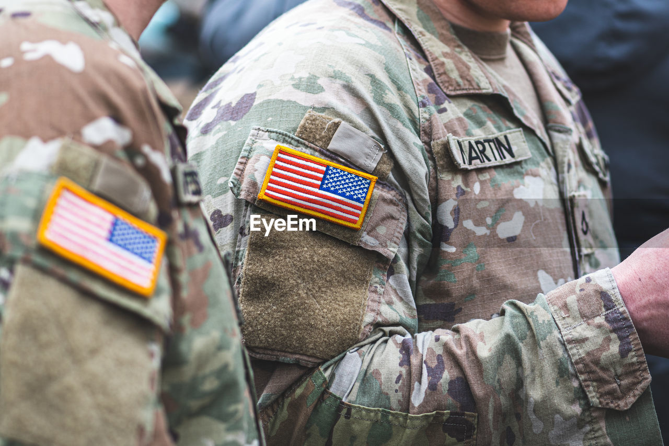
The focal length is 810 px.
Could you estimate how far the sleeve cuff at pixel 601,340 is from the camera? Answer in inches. Around 30.3 inches.
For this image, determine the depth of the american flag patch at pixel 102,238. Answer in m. Around 0.542 metres.
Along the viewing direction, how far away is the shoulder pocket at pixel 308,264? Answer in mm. Around 773 millimetres.
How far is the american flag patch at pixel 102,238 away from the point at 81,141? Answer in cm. Around 6.5 centimetres.
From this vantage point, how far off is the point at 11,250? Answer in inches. Around 20.3 inches.
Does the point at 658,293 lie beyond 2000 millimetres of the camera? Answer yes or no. No.
